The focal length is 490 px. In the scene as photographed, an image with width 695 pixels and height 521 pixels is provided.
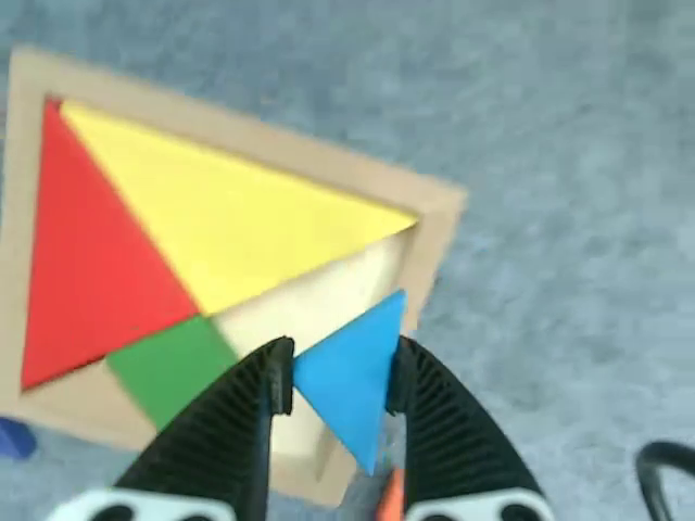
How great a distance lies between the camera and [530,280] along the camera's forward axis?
0.151 metres

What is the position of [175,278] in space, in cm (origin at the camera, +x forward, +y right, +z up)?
(14.5, -5.5, -0.5)

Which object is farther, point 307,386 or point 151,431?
point 151,431

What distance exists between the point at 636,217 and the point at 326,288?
94mm

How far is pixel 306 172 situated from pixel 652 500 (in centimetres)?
17.1

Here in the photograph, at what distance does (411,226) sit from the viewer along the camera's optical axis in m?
0.142

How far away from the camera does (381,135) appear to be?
0.139m

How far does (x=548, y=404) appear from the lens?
167 millimetres

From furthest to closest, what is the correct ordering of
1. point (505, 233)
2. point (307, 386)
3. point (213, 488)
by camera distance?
1. point (505, 233)
2. point (307, 386)
3. point (213, 488)

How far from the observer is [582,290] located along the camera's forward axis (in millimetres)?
152

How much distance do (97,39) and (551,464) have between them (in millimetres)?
197

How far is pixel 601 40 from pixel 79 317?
0.553 ft

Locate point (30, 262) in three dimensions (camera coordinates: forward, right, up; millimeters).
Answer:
(145, -98, 0)

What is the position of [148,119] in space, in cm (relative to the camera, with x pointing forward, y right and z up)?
(13.1, -5.7, 3.8)

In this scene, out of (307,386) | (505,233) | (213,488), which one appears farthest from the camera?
(505,233)

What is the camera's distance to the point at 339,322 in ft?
0.513

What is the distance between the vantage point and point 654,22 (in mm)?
128

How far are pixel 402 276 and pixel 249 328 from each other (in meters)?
0.053

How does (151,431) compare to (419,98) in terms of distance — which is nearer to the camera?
(419,98)

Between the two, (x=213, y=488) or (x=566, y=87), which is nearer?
(x=213, y=488)

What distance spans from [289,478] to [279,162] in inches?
4.33

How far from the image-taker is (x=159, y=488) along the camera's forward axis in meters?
0.077

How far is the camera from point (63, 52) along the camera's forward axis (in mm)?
134
